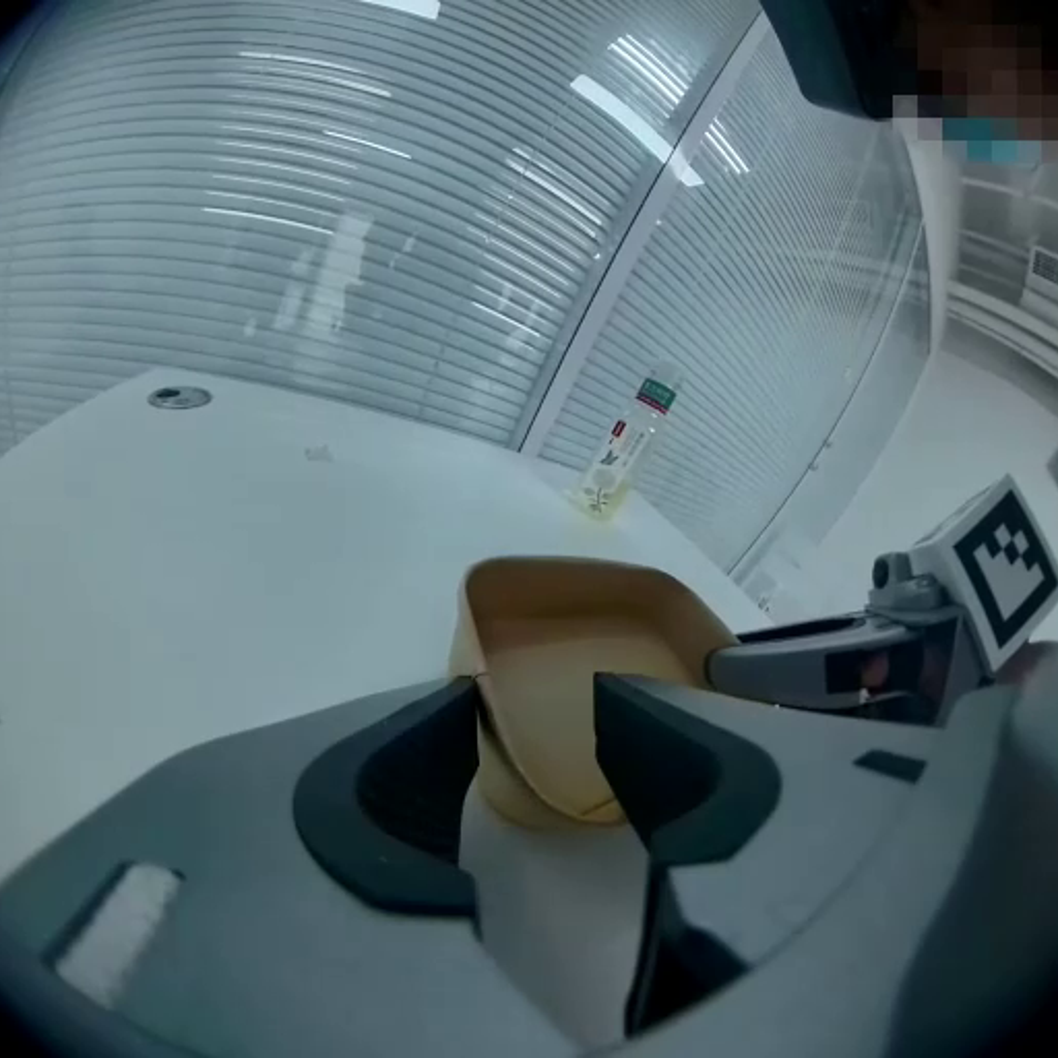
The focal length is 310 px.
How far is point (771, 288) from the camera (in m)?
0.467
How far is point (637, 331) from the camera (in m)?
0.463
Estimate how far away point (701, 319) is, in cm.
47.8
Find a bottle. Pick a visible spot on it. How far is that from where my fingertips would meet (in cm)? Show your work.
Where the fingertips would meet: pixel (551, 670), depth ≈ 11.0 cm
Bottle: pixel (602, 486), depth ≈ 36.5 cm
Forward = object depth - fingertip depth = 36.5 - 11.0 = 25.5 cm
Right of the fingertips ≈ 7.8 cm
Down from the fingertips ≈ -10.2 cm
Distance = √(forward² + right² + down²) = √(25.5² + 7.8² + (-10.2)²) = 28.6 cm
